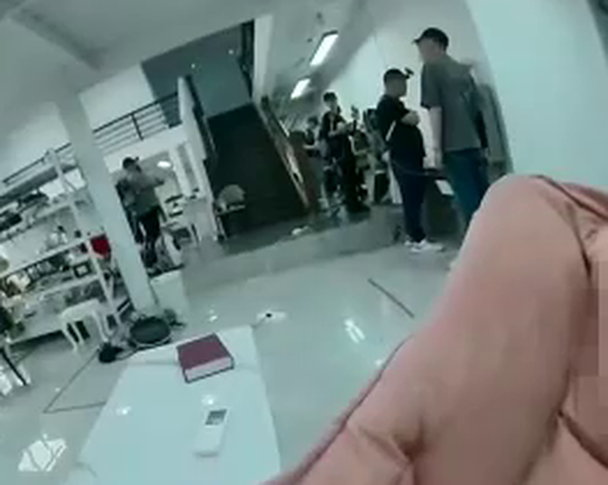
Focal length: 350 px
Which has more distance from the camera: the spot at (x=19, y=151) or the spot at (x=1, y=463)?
the spot at (x=19, y=151)
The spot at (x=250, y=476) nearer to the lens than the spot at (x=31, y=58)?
yes
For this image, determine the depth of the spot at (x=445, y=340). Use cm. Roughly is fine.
37 centimetres
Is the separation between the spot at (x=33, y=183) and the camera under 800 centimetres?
yes
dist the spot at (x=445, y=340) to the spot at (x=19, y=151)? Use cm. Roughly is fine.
525 centimetres
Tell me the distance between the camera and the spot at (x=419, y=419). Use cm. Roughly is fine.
34 centimetres
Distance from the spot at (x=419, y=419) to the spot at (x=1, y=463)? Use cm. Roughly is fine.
215 centimetres
